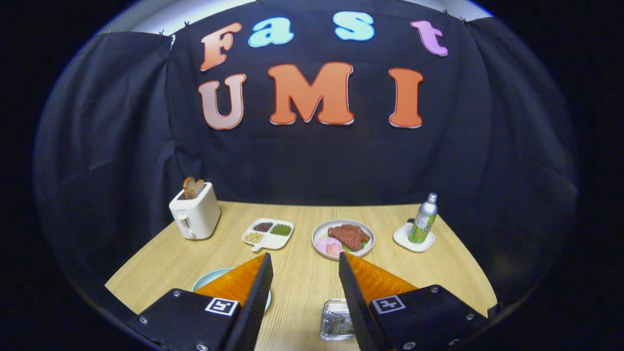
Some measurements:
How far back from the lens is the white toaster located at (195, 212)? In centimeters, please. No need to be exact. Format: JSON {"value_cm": 54}
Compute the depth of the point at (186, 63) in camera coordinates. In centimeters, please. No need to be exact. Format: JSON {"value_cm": 67}
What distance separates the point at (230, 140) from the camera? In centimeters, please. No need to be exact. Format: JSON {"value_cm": 83}
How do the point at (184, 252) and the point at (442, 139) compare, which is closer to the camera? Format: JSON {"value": "point at (184, 252)"}
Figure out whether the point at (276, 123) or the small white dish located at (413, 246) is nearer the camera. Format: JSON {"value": "small white dish located at (413, 246)"}
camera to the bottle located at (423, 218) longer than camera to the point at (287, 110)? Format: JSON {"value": false}
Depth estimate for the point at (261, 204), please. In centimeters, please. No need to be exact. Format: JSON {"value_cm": 87}
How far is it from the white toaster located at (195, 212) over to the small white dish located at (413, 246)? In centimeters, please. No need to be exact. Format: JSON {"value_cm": 72}
